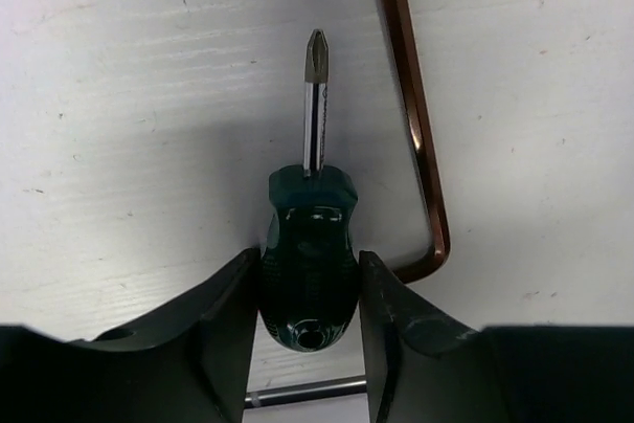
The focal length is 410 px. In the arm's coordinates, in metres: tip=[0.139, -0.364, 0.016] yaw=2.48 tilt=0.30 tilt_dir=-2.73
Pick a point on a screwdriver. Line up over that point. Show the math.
Screwdriver: pixel (309, 288)
Going straight down, the gripper lands at: (308, 259)
Gap right in the image ≈ -0.003 m
Gap up in the image ≈ 0.013 m, ignoring height (the point only appears below the landing spot because of the viewpoint)
Image right, in the arm's axes = (cos(yaw), sin(yaw)) = (cos(2.48), sin(2.48)) = (-0.789, 0.614)
Image up, in the arm's axes = (-sin(yaw), cos(yaw)) = (-0.614, -0.789)
Move = gap right × image right + gap up × image up = -0.003 × (-0.789, 0.614) + 0.013 × (-0.614, -0.789) = (-0.006, -0.012) m
Target = tip + move = (0.139, -0.364) + (-0.006, -0.012) = (0.133, -0.376) m
Length of the move = √((-0.006)² + (-0.012)²) = 0.013 m
Lined up before the move (within 0.02 m)? 0.013 < 0.02, so yes
